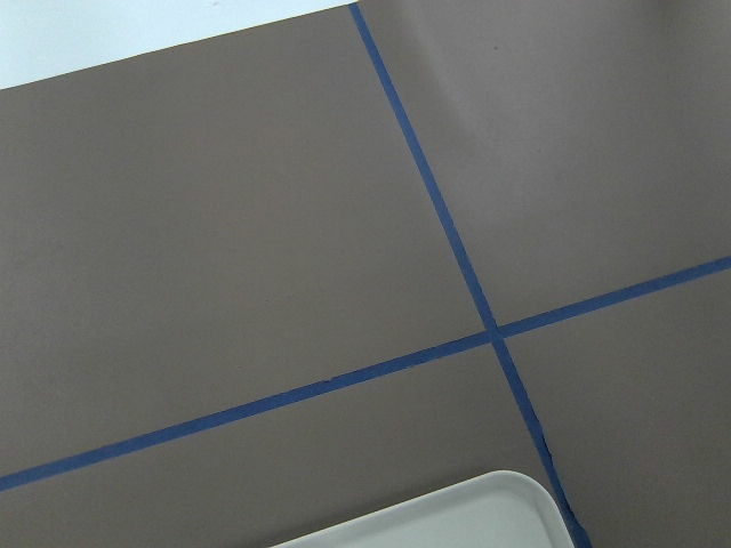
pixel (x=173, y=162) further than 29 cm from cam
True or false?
True.

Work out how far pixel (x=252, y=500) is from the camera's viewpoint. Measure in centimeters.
Around 36.9 cm.

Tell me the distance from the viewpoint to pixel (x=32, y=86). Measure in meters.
Around 0.549 m.

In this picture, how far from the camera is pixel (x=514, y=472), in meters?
Around 0.362 m.

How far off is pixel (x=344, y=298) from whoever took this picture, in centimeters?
Around 43.1 cm.

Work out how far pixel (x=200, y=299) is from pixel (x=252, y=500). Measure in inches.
Around 6.4 in.

